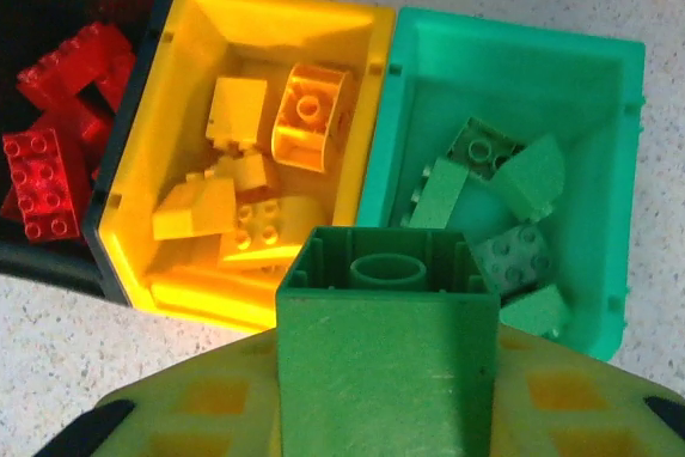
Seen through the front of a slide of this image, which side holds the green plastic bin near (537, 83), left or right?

Right.

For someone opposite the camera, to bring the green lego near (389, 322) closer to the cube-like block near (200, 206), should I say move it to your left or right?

Right.

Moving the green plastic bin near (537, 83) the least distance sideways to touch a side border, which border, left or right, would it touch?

Right.

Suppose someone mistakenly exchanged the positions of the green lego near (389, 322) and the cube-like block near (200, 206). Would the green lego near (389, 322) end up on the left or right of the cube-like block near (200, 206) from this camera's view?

Left.

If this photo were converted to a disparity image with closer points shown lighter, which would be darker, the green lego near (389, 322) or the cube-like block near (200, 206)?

The cube-like block.

